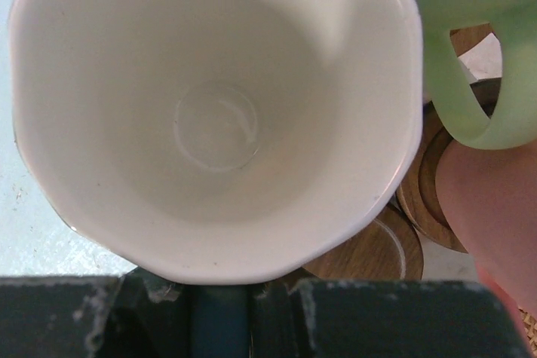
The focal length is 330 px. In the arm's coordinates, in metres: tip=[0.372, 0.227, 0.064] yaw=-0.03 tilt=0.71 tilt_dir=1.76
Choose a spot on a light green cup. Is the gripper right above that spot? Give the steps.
Light green cup: at (507, 131)
Where the gripper would land: (234, 197)
Gap right in the image ≈ 0.085 m
Gap up in the image ≈ 0.043 m
Image right, in the arm's axes = (cos(yaw), sin(yaw)) = (cos(-0.03), sin(-0.03)) = (1.000, -0.030)
Image up, in the arm's axes = (-sin(yaw), cos(yaw)) = (0.030, 1.000)
Move = gap right × image right + gap up × image up = 0.085 × (1.000, -0.030) + 0.043 × (0.030, 1.000) = (0.086, 0.040) m
New position = tip + move = (0.372, 0.227) + (0.086, 0.040) = (0.458, 0.267) m
Length of the move = √(0.086² + 0.040²) = 0.095 m
Lined up (within 0.02 m)? 0.095 ≥ 0.02, so no
